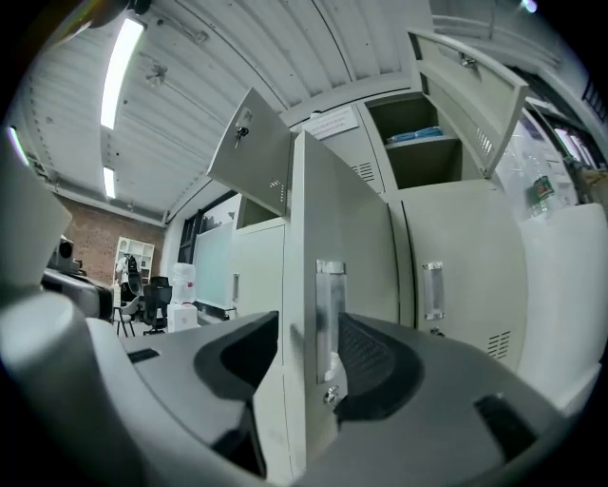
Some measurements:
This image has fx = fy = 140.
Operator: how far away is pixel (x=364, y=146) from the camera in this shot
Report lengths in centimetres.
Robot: Around 35.8cm.
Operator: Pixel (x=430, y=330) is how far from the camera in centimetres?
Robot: Around 20.0cm.
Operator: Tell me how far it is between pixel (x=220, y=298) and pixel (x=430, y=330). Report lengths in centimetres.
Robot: Around 224.3cm.
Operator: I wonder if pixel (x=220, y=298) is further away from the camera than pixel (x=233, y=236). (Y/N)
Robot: Y.
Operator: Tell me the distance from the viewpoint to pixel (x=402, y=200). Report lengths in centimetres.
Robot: Around 28.7cm.
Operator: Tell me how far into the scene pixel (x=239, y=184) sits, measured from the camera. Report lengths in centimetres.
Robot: Around 30.0cm.
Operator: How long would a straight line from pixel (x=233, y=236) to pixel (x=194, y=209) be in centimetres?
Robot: Around 323.3cm.
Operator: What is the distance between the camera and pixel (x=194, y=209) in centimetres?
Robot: Around 274.1cm.
